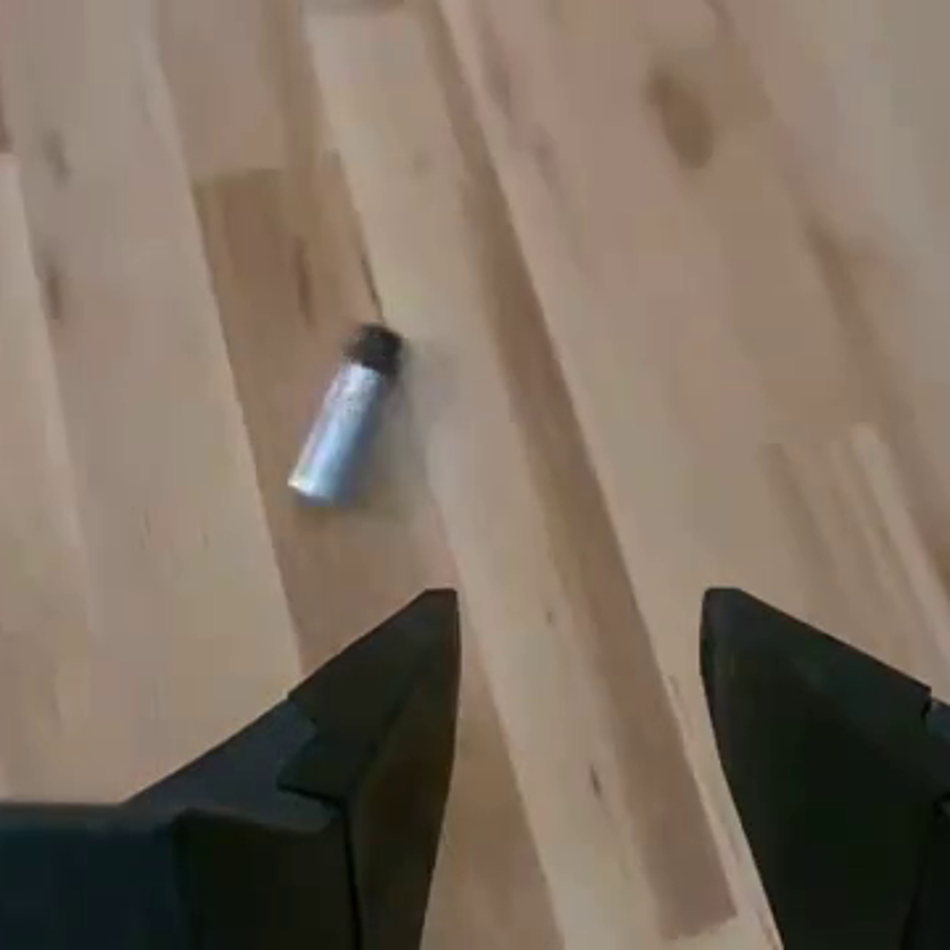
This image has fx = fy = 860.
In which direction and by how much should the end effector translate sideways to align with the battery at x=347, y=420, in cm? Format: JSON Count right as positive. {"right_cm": -5.5}
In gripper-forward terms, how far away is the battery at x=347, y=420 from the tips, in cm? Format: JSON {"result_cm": 12.1}
